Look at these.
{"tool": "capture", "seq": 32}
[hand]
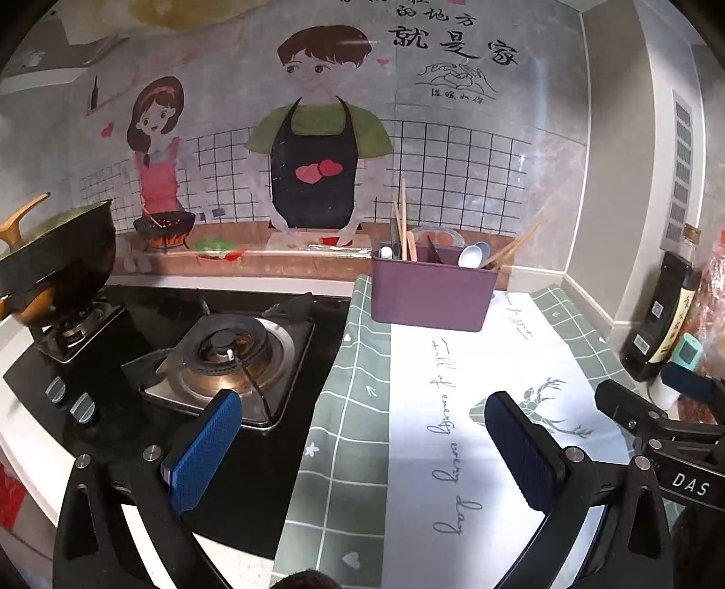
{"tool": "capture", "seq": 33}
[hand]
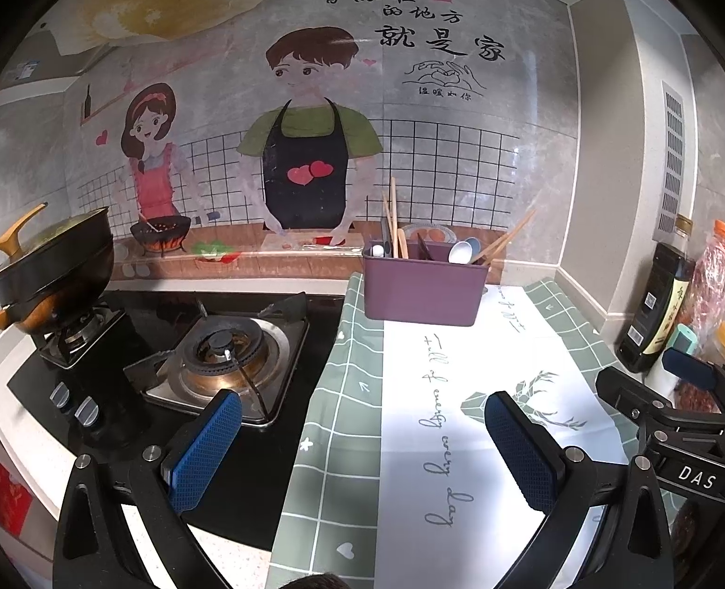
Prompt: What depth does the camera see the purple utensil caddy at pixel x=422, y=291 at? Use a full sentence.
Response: The purple utensil caddy at pixel x=422, y=291 appears at a camera distance of 16.4 inches.

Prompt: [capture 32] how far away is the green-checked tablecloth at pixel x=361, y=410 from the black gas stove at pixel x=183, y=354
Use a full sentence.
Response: The estimated distance from the green-checked tablecloth at pixel x=361, y=410 to the black gas stove at pixel x=183, y=354 is 9.2 inches.

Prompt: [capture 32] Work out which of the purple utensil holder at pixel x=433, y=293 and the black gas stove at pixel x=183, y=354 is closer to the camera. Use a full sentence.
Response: Comparing how far the purple utensil holder at pixel x=433, y=293 and the black gas stove at pixel x=183, y=354 are from the camera, the nearer is the black gas stove.

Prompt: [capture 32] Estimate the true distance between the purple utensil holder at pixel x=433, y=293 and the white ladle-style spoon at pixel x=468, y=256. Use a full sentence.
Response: The distance separating the purple utensil holder at pixel x=433, y=293 and the white ladle-style spoon at pixel x=468, y=256 is roughly 2.9 inches.

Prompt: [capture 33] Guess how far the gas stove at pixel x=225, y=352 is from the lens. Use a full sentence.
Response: The gas stove at pixel x=225, y=352 is at a depth of 12.9 inches.

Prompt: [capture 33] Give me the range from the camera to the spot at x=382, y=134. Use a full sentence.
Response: The spot at x=382, y=134 appears at a camera distance of 17.7 inches.

